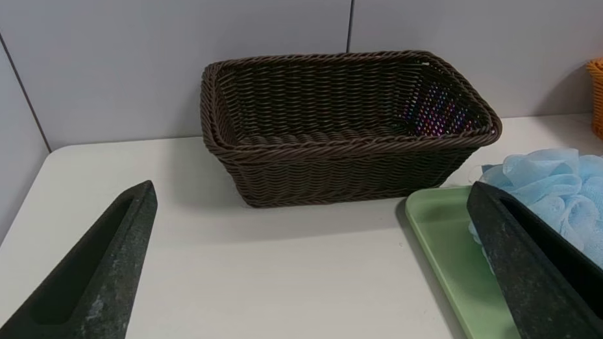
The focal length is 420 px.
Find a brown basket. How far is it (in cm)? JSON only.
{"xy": [346, 126], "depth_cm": 57.4}
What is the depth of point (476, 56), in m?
0.547
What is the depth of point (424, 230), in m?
0.434
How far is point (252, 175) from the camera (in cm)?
41.2
